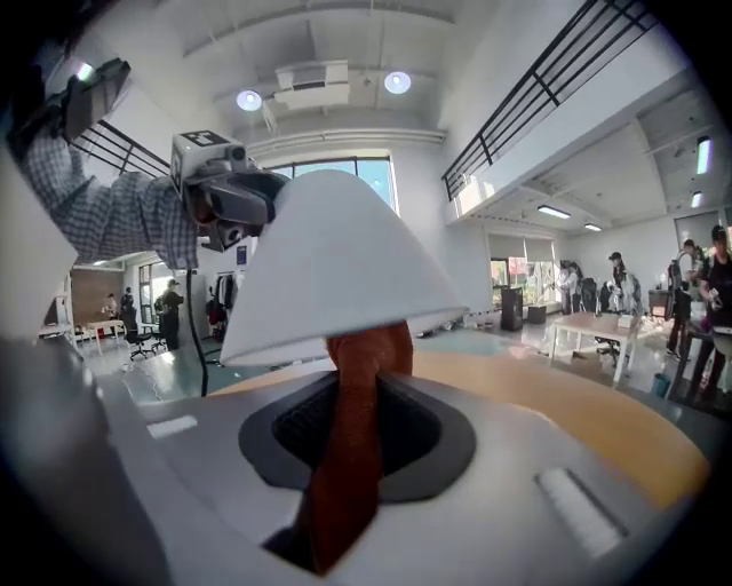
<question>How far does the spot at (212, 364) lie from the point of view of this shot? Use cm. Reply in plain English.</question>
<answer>The z-distance from the camera to the spot at (212, 364) is 190.7 centimeters.</answer>
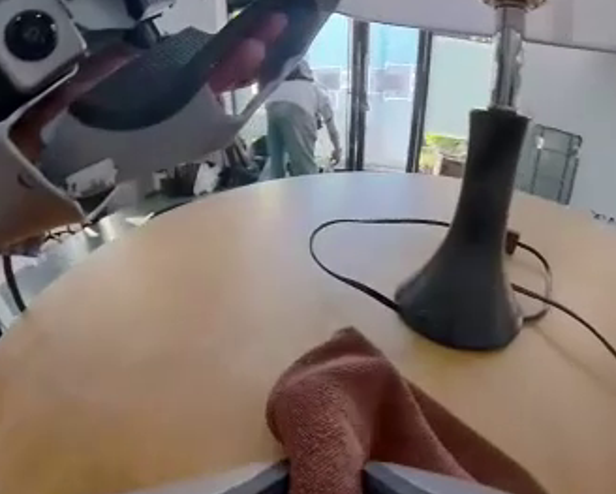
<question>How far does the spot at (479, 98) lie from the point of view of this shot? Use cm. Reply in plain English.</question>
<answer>The z-distance from the camera to the spot at (479, 98) is 291.8 centimeters.</answer>
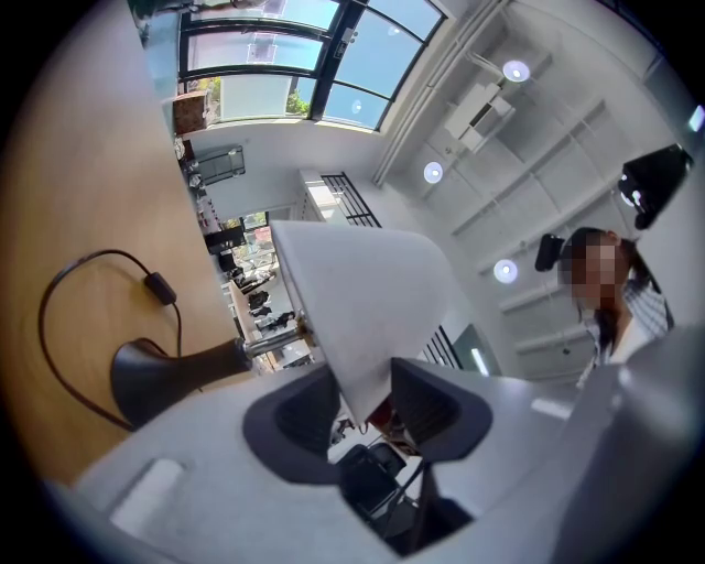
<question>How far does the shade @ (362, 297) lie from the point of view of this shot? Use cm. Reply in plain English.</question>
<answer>The z-distance from the camera to the shade @ (362, 297) is 10.0 centimeters.</answer>
